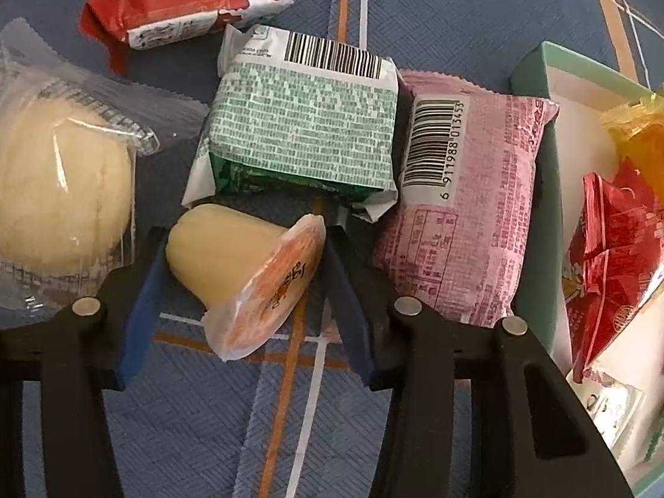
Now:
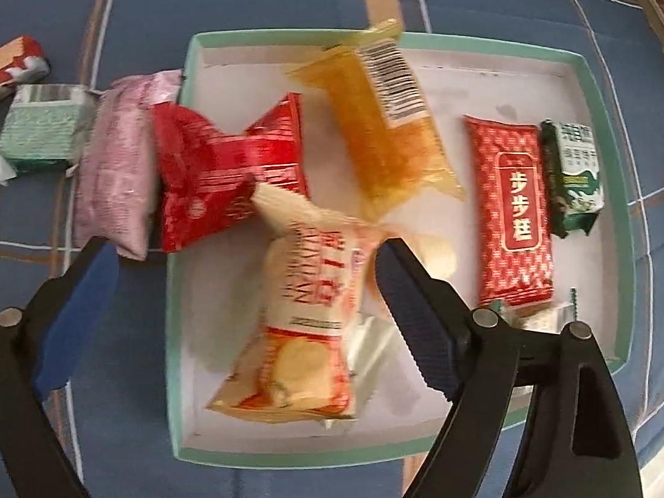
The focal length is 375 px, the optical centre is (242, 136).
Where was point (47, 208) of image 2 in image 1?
hidden
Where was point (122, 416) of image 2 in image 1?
out of view
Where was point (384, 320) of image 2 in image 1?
[635, 393]
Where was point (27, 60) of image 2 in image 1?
out of view
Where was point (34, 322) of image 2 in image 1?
on the gripper
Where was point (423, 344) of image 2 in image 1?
on the gripper
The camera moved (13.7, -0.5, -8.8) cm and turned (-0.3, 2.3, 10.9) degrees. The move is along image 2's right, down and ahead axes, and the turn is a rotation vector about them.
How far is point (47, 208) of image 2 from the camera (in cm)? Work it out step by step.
Same point in image 1: hidden, so can't triangulate
Estimated depth ~ 20.6 cm
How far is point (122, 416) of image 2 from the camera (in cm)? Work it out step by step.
Same point in image 1: out of view, so can't triangulate
Estimated depth ~ 15.6 cm
